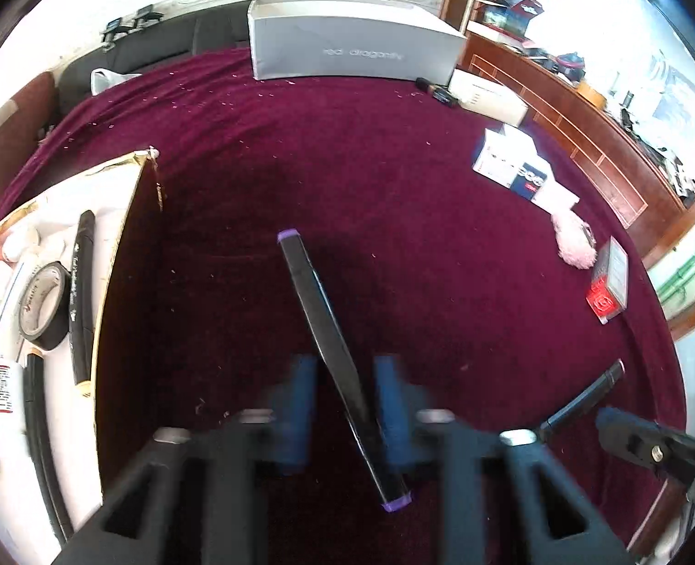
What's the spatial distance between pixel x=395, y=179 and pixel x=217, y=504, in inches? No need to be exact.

It comes to 8 inches.

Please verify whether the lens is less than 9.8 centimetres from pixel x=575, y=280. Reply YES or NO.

NO.

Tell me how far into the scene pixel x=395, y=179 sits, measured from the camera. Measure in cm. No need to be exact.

Roughly 20 centimetres.

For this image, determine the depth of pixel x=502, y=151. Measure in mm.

Around 202 millimetres.

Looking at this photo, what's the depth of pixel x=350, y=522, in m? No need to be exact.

Pixel x=350, y=522 sits about 0.09 metres away.

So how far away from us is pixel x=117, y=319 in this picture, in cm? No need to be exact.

I'd estimate 9 centimetres.

